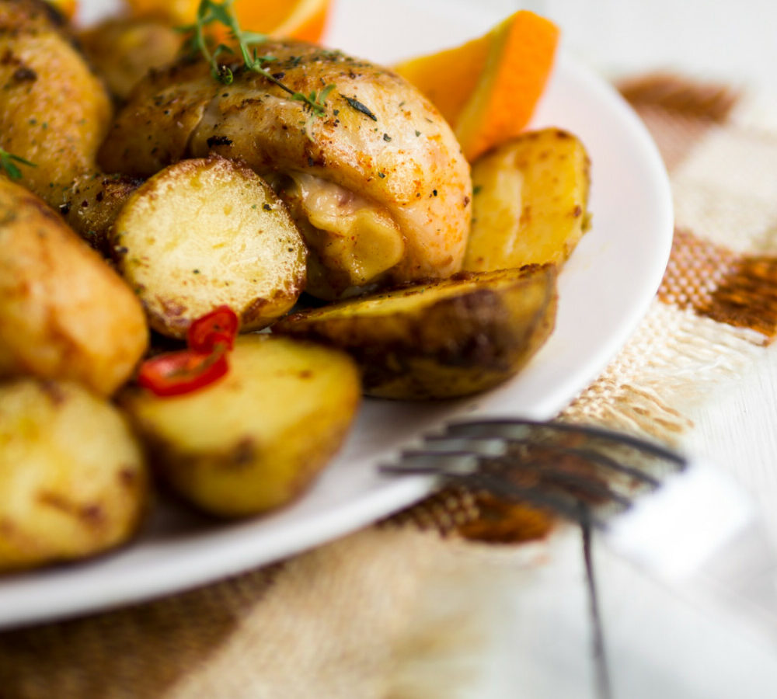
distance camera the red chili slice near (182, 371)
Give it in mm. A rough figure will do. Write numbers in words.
Two hundred seventy-two millimetres
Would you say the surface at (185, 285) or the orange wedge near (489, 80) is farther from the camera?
The orange wedge near (489, 80)
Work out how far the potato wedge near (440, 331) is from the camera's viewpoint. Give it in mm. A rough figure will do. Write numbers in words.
Two hundred sixty-eight millimetres
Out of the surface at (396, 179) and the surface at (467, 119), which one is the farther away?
The surface at (467, 119)
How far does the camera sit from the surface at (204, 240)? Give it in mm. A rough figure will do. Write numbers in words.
Two hundred eighty-eight millimetres
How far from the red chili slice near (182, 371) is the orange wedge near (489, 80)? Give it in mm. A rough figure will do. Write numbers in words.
One hundred thirty-seven millimetres
